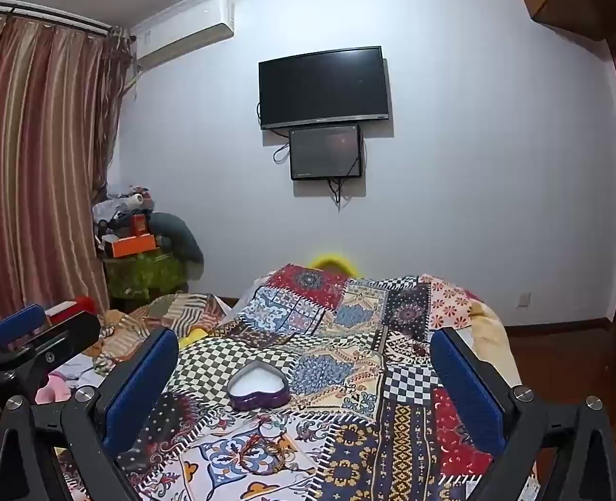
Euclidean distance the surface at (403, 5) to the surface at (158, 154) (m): 1.93
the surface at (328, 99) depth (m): 1.44
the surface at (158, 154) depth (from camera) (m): 1.88
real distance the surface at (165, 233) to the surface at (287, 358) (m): 1.46
